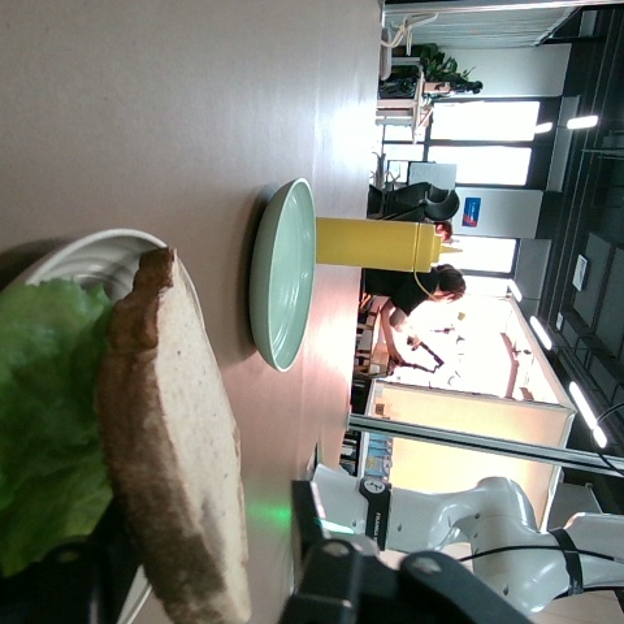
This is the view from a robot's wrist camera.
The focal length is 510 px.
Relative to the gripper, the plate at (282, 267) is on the right.
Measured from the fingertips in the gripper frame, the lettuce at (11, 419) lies 56 millimeters left, 36 millimeters up and 23 millimeters back.
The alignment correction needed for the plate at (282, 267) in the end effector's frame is 45 millimeters right and 83 millimeters up.
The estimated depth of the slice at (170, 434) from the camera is 117 millimeters.
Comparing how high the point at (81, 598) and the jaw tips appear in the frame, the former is lower.
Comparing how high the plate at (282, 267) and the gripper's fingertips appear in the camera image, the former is higher.
